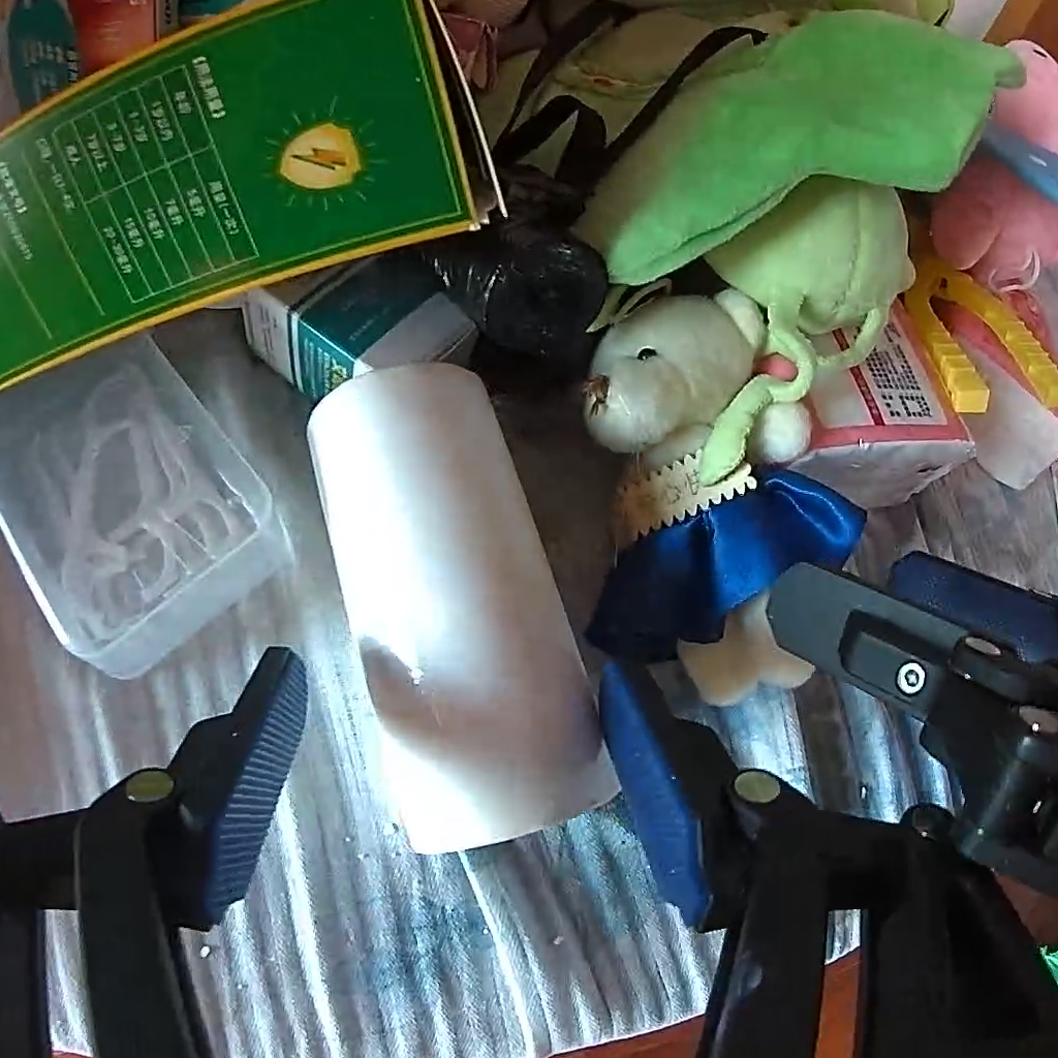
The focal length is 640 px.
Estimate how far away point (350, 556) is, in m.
0.125
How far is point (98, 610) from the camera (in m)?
0.129
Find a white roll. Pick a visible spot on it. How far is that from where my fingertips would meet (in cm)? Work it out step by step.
Where the fingertips would meet: at (441, 658), depth ≈ 13.1 cm
White roll: at (449, 587), depth ≈ 11.4 cm
Ahead = object depth - fingertip depth = 11.4 - 13.1 = -1.7 cm
Right of the fingertips ≈ 0.1 cm
Down from the fingertips ≈ -1.8 cm
Straight-line distance = √(ahead² + right² + down²) = √((-1.7)² + 0.1² + (-1.8)²) = 2.5 cm
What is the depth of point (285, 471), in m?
0.158
